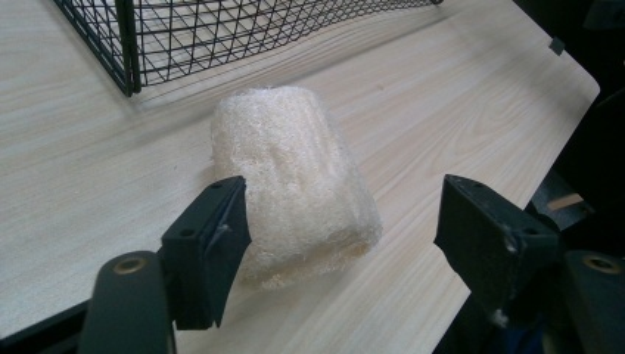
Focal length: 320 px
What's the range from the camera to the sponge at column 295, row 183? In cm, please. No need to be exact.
roughly 12 centimetres
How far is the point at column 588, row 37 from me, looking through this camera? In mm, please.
roughly 472 millimetres
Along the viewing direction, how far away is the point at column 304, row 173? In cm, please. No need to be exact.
roughly 12 centimetres
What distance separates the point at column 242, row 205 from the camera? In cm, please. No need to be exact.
roughly 9 centimetres
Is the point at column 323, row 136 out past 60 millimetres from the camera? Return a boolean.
true
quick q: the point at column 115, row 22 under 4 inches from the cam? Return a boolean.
false
